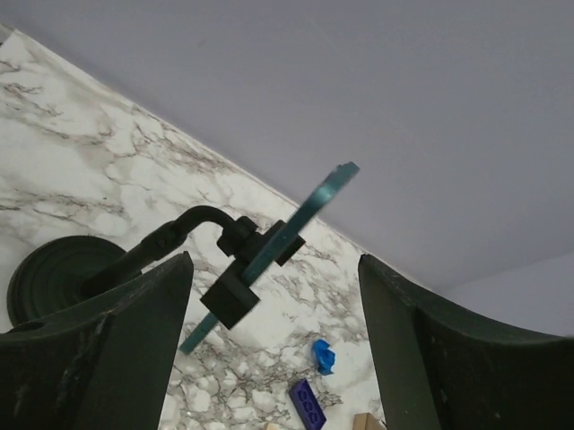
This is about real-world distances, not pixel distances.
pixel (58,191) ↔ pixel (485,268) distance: 1007 millimetres
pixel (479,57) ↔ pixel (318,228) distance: 387 millimetres
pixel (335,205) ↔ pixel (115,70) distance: 436 millimetres
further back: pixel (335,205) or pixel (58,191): pixel (335,205)
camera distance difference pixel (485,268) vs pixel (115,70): 526 millimetres
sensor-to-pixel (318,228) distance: 700 millimetres
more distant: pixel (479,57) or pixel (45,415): pixel (479,57)
